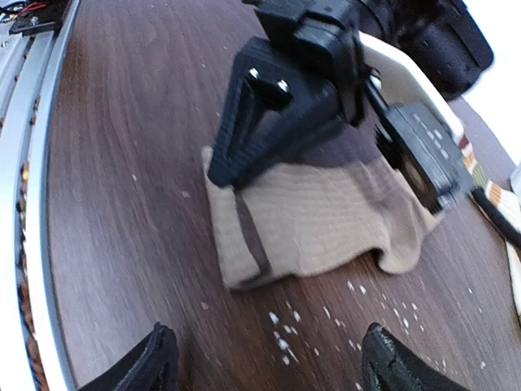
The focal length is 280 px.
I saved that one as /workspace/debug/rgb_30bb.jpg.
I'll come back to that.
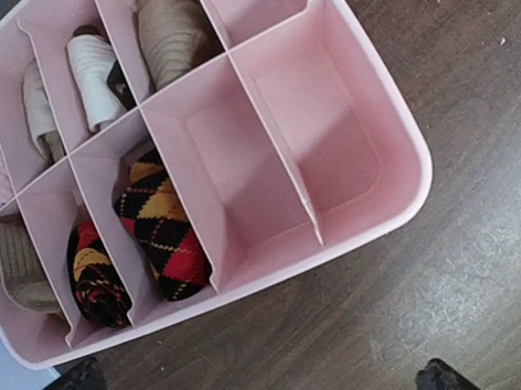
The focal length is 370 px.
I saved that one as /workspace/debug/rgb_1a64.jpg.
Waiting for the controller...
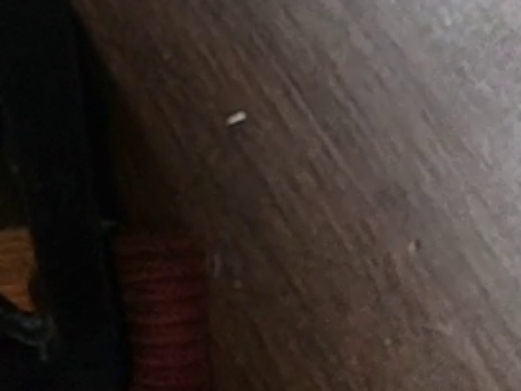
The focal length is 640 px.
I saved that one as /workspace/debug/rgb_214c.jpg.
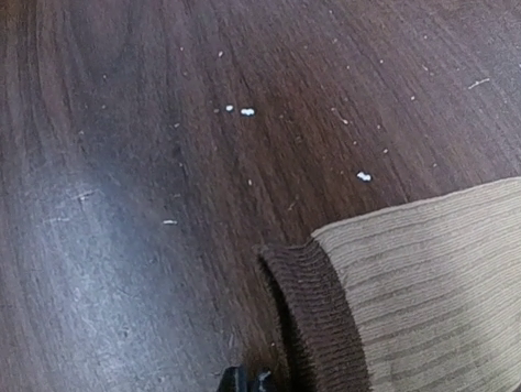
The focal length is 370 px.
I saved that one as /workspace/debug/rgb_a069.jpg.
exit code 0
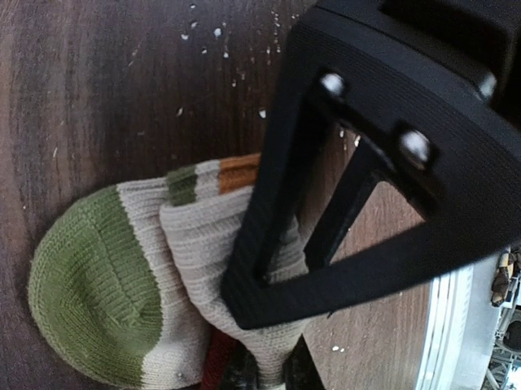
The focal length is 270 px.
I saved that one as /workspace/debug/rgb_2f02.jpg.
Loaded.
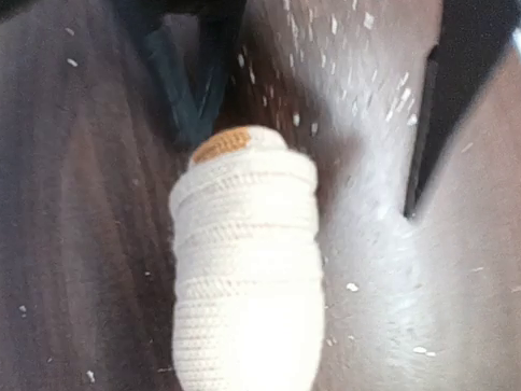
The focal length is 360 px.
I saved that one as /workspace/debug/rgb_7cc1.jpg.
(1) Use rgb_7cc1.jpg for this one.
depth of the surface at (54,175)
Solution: 15.9 cm
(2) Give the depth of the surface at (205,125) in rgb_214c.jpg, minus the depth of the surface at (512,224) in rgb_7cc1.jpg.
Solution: -6.2 cm
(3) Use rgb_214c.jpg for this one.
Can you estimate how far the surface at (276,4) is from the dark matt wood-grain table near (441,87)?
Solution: 3.1 cm
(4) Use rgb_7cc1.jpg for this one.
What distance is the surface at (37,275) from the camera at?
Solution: 15.2 cm
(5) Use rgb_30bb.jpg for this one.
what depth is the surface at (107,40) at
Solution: 22.3 cm
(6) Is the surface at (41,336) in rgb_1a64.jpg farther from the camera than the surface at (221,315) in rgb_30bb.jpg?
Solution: yep
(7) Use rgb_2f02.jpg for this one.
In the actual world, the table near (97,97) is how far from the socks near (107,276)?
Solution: 5.8 cm
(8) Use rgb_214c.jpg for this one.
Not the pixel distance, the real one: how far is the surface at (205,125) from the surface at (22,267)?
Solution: 4.2 cm
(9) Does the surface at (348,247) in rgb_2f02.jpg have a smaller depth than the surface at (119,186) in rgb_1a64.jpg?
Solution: yep
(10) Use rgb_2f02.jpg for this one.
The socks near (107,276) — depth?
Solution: 7.3 cm
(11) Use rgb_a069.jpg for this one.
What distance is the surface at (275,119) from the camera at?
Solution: 14.1 cm
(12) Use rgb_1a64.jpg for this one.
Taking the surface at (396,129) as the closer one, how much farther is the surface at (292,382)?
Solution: 8.9 cm
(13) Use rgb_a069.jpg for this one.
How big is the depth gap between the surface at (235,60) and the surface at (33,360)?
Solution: 4.9 cm
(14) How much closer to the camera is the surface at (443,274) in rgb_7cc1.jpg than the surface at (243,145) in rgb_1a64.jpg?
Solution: 8.9 cm
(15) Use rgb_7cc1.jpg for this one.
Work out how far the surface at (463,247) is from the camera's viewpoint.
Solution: 16.8 cm
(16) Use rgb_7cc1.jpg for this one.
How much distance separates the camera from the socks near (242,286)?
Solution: 6.5 cm
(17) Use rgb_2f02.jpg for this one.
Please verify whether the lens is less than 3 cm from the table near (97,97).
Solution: nope
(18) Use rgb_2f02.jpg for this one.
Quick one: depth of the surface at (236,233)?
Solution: 7.9 cm
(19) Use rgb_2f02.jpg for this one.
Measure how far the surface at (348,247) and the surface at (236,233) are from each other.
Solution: 8.2 cm
